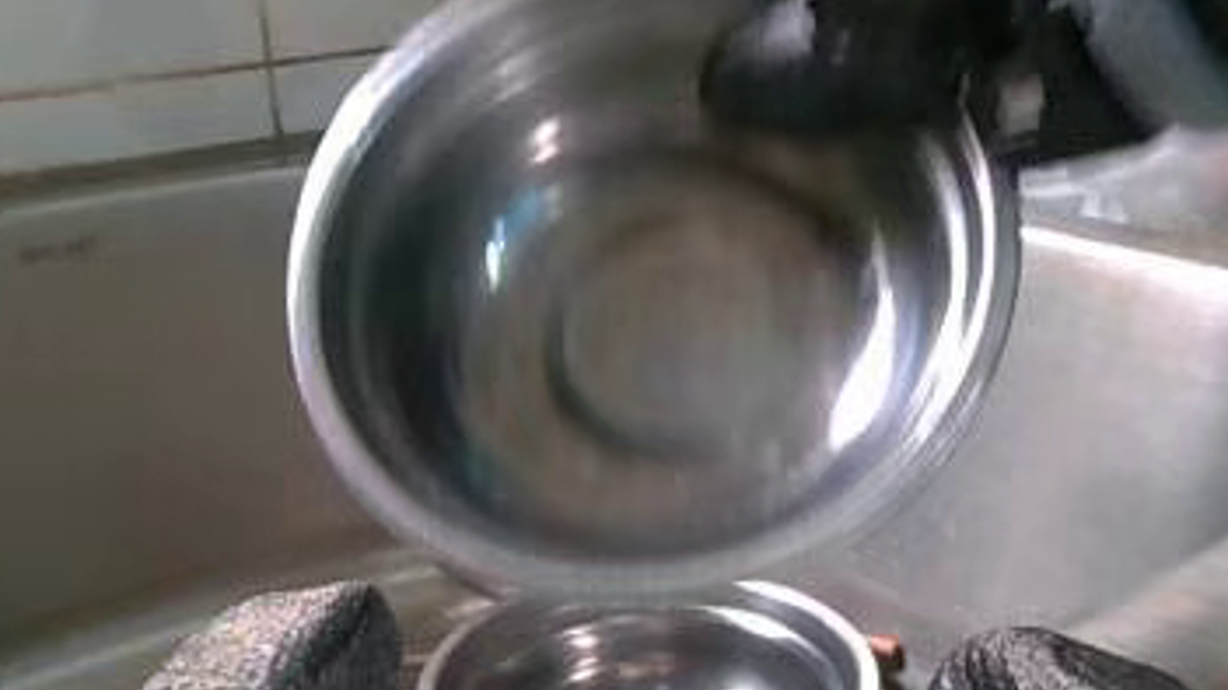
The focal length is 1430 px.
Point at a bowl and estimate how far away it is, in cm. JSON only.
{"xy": [620, 345], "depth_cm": 29.2}
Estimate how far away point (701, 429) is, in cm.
29.0
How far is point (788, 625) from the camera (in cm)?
53.1
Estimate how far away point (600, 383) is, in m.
0.292
